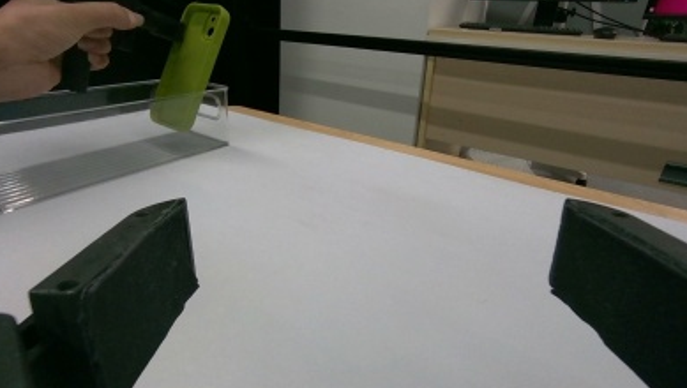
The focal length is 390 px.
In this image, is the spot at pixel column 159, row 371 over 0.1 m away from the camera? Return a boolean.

True

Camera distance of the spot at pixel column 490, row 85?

Approx. 1.40 m

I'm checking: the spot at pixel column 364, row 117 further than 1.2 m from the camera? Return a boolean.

True

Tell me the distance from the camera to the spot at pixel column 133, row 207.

Approx. 0.33 m

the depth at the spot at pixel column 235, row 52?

Approx. 1.55 m

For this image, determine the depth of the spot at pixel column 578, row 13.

Approx. 1.75 m

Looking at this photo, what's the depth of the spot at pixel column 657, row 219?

Approx. 0.36 m

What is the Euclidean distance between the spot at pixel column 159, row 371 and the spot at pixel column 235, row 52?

Approx. 1.56 m

